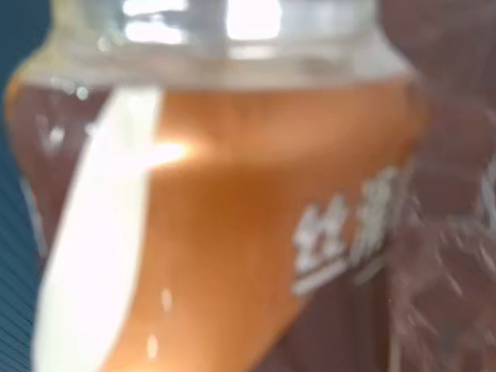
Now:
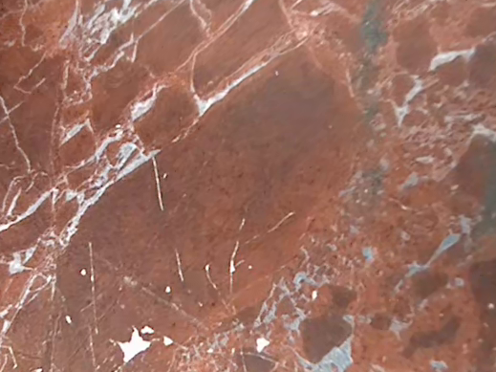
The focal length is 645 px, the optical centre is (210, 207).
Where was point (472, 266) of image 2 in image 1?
out of view
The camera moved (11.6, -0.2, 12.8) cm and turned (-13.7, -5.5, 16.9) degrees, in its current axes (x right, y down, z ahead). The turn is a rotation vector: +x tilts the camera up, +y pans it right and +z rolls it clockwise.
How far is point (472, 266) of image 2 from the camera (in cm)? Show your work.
In image 1: out of view, so can't triangulate
Depth by eye ≈ 19.9 cm
